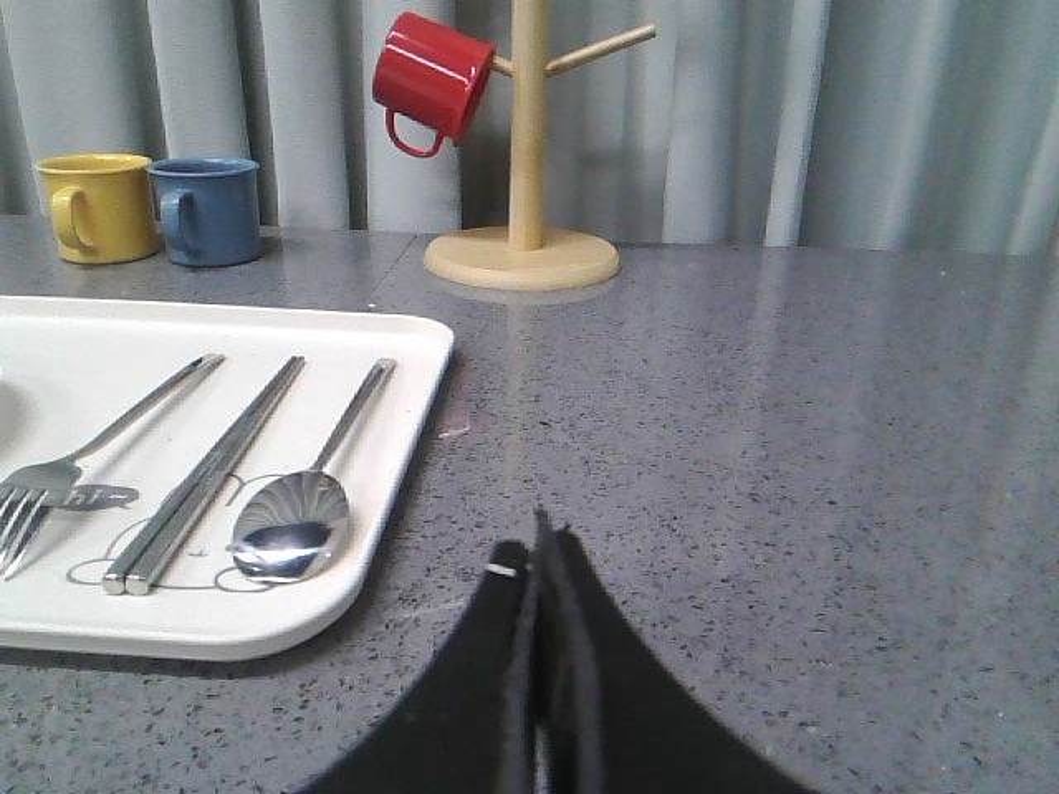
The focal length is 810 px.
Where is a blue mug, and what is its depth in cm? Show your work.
Pixel: (207, 194)
Opposite edges: (159, 212), (256, 210)
Size in the image = √((256 − 159)² + (212 − 210)²) = 97 px
True size ≈ 6.6 cm
Depth = focal length × true size / size in the image = 810 × 6.6 / 97 = 55.1 cm
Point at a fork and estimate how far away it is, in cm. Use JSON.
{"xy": [27, 487], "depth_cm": 28.3}
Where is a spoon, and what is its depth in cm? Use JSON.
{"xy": [292, 525], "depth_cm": 27.5}
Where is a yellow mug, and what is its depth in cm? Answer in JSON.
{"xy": [101, 205], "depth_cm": 56.6}
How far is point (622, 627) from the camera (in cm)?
8.7
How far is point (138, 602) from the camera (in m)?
0.250
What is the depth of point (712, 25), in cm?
62.2
